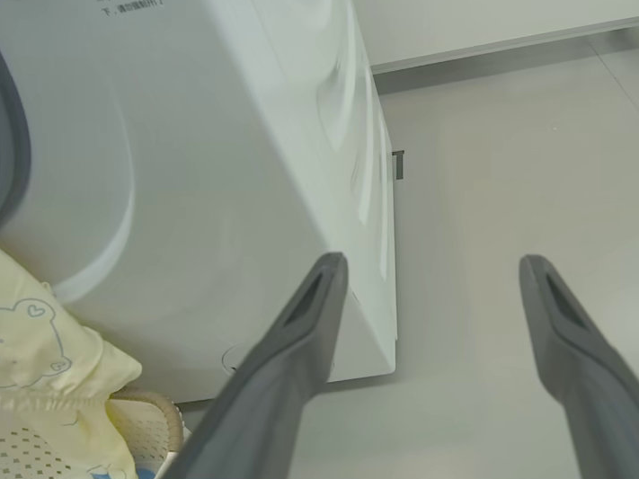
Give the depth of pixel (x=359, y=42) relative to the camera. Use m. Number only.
0.609
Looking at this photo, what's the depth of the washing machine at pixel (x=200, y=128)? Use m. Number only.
0.267
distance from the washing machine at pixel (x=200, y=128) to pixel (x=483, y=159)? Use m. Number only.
0.589
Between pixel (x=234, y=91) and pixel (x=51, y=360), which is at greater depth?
pixel (x=51, y=360)
